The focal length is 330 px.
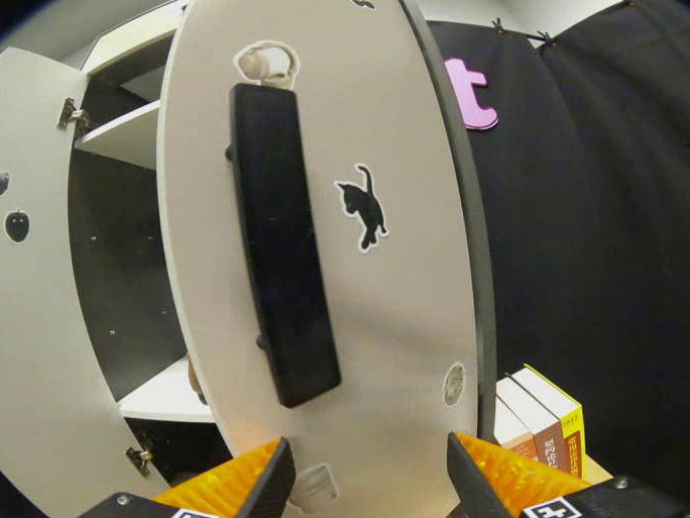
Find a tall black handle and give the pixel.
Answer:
[278,240]

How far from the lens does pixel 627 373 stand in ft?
2.15

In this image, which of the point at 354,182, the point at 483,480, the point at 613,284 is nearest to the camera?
the point at 483,480

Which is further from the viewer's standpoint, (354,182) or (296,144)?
(354,182)

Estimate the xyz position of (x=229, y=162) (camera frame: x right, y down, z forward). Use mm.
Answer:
(-55, -53, 140)

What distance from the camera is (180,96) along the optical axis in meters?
0.12

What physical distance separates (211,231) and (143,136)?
1.531 feet

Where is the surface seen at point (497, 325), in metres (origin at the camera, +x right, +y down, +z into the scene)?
(0.408, 0.195, 0.771)

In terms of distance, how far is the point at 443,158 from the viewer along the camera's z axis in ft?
0.94

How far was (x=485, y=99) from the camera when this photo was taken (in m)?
0.78

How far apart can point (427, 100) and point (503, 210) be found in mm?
599

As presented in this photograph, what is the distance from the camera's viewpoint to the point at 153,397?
38.8 cm

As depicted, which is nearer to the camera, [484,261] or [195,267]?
[195,267]

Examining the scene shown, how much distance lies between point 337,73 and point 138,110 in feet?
1.18

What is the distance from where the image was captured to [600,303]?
733 millimetres

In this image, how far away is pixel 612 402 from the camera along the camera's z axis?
677mm

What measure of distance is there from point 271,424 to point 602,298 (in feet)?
3.30

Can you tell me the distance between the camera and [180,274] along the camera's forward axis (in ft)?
0.39

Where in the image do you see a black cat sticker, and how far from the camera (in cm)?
(363, 207), 20.3 cm
